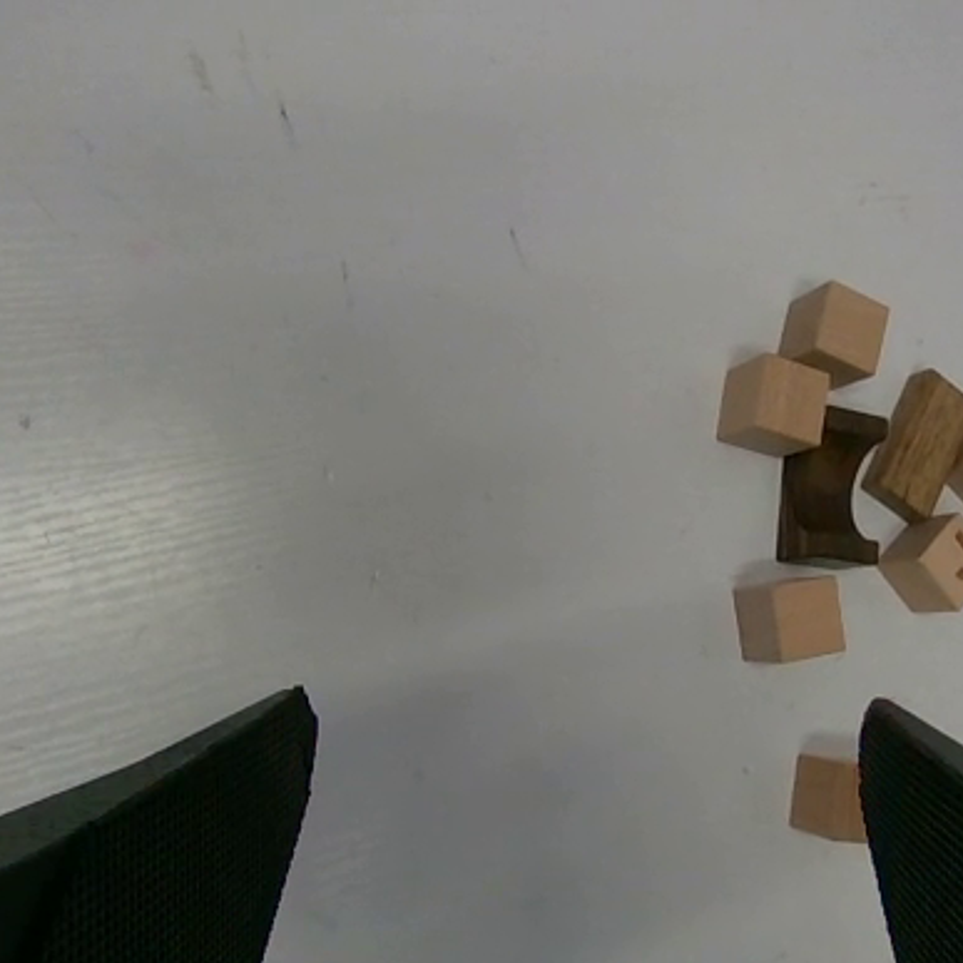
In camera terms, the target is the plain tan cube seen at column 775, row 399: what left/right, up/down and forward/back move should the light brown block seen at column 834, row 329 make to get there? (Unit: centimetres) 2.5 cm to the left, then 3.0 cm down, then 1.1 cm back.
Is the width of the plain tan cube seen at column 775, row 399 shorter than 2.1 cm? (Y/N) N.
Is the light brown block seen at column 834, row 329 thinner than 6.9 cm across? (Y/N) Y.
